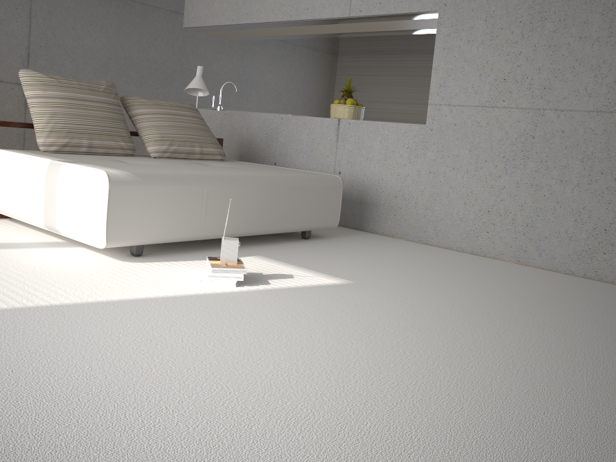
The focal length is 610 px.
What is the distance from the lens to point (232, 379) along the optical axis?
2.03 m

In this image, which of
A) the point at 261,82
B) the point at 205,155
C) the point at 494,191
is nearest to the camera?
the point at 494,191

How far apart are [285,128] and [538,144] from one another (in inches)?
102

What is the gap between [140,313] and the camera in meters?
2.63

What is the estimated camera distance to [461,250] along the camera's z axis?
4986 mm

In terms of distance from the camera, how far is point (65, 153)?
448 centimetres

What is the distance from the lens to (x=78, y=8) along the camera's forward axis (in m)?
7.09

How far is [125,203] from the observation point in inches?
136

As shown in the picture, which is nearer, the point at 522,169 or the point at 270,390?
the point at 270,390

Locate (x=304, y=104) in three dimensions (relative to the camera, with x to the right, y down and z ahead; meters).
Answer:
(-0.06, -2.17, 10.34)

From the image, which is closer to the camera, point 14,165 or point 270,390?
point 270,390

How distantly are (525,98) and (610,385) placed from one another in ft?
9.22

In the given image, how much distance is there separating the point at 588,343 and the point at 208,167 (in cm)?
280

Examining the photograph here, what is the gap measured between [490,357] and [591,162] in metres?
2.41

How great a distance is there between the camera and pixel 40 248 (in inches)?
145

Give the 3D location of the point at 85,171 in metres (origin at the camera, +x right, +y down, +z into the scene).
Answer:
(-1.28, -0.34, 3.50)

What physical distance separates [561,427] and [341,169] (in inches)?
159

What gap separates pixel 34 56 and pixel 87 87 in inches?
103

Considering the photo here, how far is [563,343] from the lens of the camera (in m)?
2.76

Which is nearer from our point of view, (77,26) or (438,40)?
(438,40)

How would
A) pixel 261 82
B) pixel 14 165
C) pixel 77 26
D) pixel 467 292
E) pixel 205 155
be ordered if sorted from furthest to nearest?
pixel 261 82
pixel 77 26
pixel 205 155
pixel 14 165
pixel 467 292

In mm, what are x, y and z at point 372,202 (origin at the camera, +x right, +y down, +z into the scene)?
(590, -259, 5533)

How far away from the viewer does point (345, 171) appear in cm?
571
